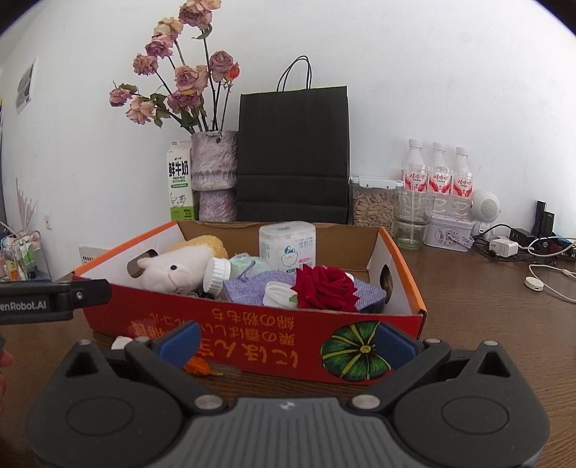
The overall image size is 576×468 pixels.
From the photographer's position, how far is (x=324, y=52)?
523 millimetres

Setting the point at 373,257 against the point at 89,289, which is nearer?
the point at 89,289

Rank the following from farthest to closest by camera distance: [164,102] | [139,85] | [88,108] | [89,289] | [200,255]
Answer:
[88,108] → [139,85] → [164,102] → [200,255] → [89,289]

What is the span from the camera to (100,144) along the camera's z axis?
79.9 centimetres

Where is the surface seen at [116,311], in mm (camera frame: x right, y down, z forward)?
(-159, 48, 208)

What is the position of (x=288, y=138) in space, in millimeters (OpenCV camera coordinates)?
(1, -261, 534)

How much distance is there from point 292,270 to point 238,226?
14.0cm

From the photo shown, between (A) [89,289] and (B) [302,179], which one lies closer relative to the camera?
(A) [89,289]

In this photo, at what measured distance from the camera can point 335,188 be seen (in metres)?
0.54

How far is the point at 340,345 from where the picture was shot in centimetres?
17.3

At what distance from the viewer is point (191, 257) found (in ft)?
0.88

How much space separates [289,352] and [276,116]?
1.683 feet

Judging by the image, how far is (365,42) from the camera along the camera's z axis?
0.48 m

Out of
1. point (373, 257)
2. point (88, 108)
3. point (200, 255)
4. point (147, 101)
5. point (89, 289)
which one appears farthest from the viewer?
point (88, 108)

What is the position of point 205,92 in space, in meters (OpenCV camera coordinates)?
(-0.211, -0.425, 0.560)

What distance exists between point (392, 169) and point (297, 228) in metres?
0.42

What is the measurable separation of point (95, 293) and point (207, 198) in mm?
520

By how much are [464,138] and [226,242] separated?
60.4cm

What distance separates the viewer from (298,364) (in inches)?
7.40

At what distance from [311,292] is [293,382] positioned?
7.3cm

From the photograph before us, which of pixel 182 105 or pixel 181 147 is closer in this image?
pixel 182 105

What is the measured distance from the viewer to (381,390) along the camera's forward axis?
0.06 meters

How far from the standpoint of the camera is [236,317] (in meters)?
0.18
